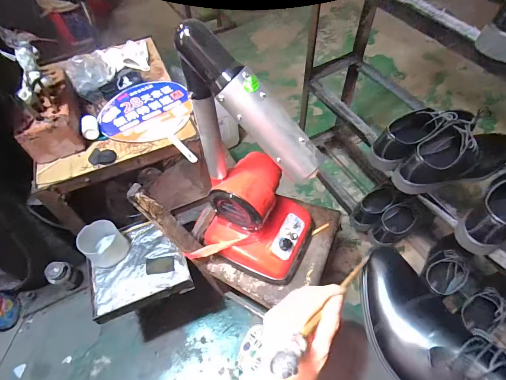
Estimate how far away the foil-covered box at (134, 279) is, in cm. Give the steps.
Endpoints: (91, 298), (187, 261)
Physical size ≈ 25.1 cm
Apparent size = √((187 - 91)² + (298 - 261)²) = 103 px
Focal length ≈ 310 px
Depth = focal length · physical size / apparent size = 310 · 25.1 / 103 = 75.5 cm
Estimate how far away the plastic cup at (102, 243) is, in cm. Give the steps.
Endpoints: (85, 225), (118, 262)
Physical size ≈ 12.0 cm
Apparent size = √((118 - 85)² + (262 - 225)²) = 50 px
Depth = focal length · physical size / apparent size = 310 · 12.0 / 50 = 74.4 cm
